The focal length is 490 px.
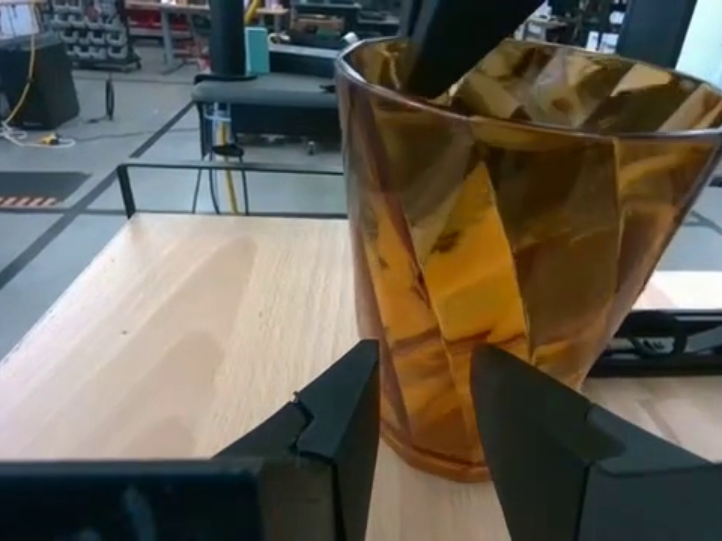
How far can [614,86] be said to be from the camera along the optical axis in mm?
140

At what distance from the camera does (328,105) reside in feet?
2.08

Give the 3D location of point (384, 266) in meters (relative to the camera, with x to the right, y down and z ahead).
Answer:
(0.006, -0.001, 0.114)

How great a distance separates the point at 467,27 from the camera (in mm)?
127

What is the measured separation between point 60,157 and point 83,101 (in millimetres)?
1378

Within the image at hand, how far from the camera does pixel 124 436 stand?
158 mm

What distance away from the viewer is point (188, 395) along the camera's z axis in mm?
174

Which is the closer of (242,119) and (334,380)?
(334,380)

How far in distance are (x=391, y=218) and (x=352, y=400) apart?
4.5 centimetres

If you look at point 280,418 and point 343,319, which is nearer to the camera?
point 280,418

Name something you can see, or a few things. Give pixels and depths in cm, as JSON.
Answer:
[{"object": "brown cup", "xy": [530, 241], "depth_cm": 9.6}]

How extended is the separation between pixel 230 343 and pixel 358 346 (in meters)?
0.11

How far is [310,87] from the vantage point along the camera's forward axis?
66.2 cm

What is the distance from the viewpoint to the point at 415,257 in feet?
0.35

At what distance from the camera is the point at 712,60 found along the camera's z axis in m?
3.42

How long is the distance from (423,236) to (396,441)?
0.252 feet

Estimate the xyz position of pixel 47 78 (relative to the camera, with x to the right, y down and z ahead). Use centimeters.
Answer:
(-214.5, -131.4, 342.0)

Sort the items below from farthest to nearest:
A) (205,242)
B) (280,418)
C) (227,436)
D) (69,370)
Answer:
1. (205,242)
2. (69,370)
3. (227,436)
4. (280,418)
